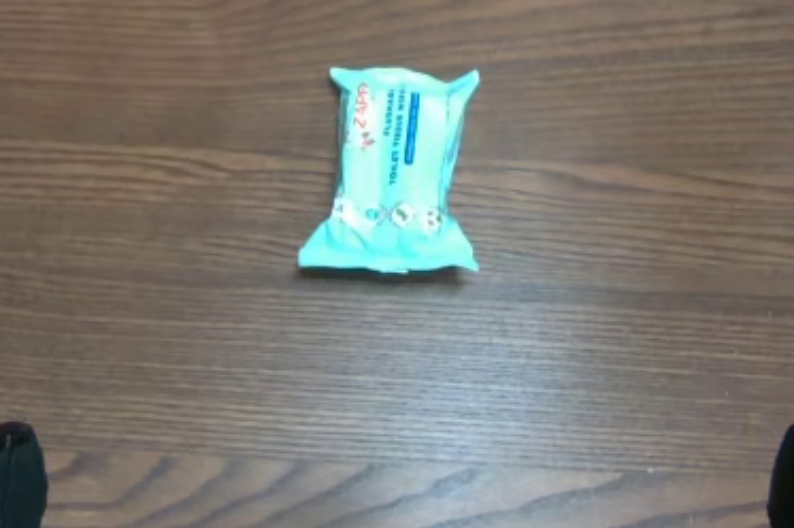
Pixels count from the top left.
what's the forward distance to the green packet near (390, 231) from the fingertips along the approach axis
Give it in centimetres.
23.2 cm
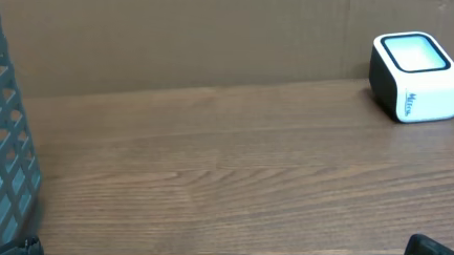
what's the forward distance to the white barcode scanner from the fingertips along the approach axis
Give it in centimetres.
35.5 cm
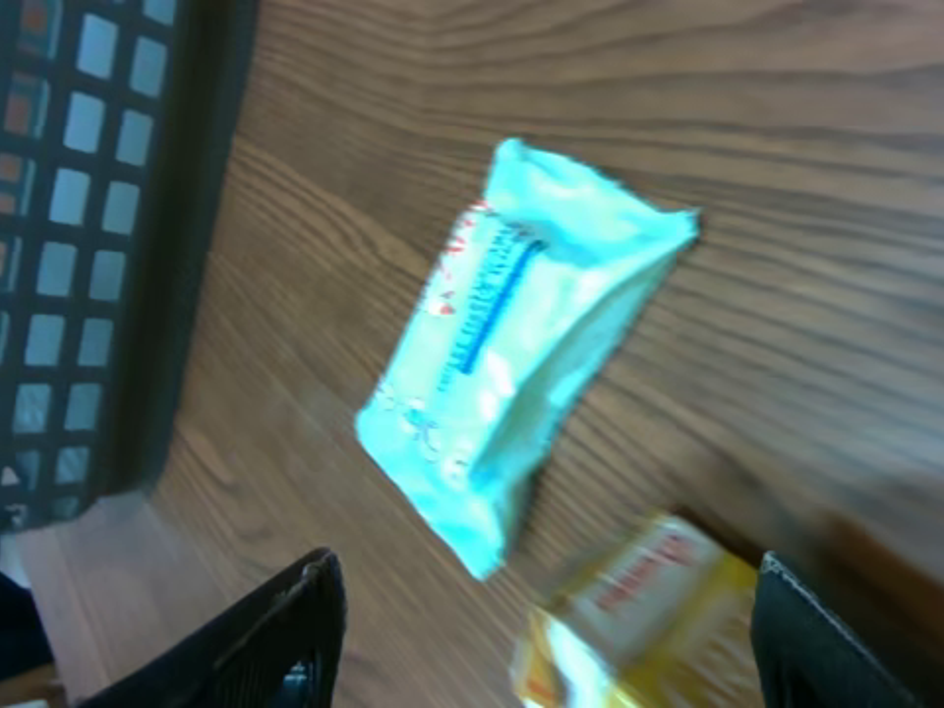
what's the forward distance to the packet near (561, 246) from the fingertips along the approach axis
Give it in centimetres.
11.5 cm
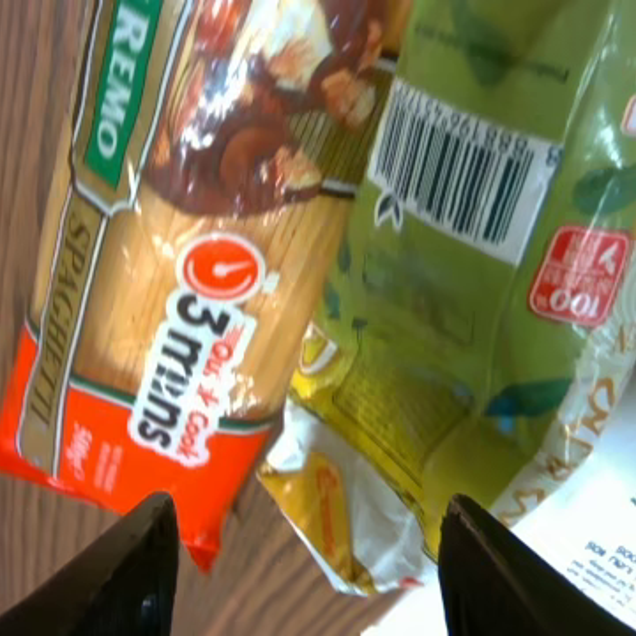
what's the forward distance to the green packet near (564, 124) from the fingertips along the approach axis
Give it in centimetres.
2.2 cm
